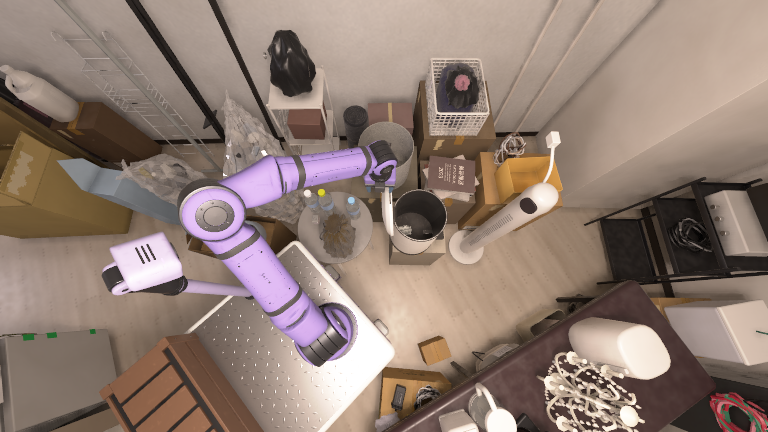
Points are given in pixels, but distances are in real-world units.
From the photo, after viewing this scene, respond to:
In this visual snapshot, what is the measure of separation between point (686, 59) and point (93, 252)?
3631 millimetres

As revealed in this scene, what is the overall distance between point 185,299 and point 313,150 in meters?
1.386

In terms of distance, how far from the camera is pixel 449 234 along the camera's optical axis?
2.092 metres

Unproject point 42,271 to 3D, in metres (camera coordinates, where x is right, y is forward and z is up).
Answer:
(-2.400, 1.941, -0.390)

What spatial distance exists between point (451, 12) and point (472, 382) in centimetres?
175.7

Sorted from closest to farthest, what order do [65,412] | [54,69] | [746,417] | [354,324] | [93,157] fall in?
[354,324] → [746,417] → [65,412] → [54,69] → [93,157]

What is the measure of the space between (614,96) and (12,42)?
10.516 feet

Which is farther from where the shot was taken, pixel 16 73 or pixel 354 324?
pixel 16 73

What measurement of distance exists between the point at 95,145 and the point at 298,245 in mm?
1896

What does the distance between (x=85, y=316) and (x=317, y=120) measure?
80.51 inches

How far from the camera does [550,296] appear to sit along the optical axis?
6.456 feet

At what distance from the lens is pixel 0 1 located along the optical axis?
47.81 inches

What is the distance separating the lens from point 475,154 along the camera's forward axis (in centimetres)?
175.7

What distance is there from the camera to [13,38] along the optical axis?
4.513 feet

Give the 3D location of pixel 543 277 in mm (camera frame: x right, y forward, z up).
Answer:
(1160, 2008, -447)

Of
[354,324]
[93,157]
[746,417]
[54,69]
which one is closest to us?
[354,324]

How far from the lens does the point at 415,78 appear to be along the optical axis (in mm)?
1726

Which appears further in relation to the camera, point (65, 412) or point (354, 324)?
point (65, 412)

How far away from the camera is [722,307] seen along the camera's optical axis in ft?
4.119

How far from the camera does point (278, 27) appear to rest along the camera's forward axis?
4.522 ft

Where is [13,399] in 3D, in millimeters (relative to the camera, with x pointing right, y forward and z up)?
(-1666, 1241, -825)

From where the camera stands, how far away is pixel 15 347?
52.31 inches

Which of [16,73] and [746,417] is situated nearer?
[746,417]
